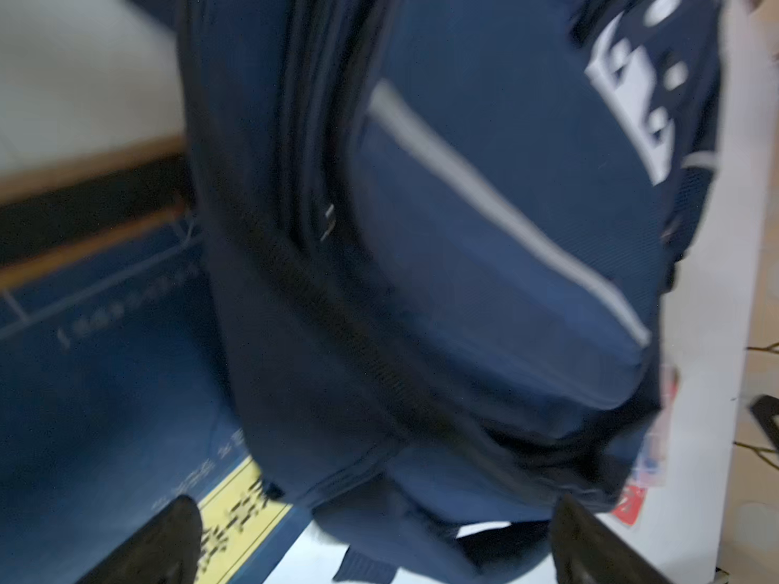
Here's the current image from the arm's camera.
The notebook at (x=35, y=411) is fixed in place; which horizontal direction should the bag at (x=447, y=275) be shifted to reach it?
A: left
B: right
A
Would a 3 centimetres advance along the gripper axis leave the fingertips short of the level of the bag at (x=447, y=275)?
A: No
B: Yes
B
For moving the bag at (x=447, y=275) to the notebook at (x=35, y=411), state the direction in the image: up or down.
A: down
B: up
A
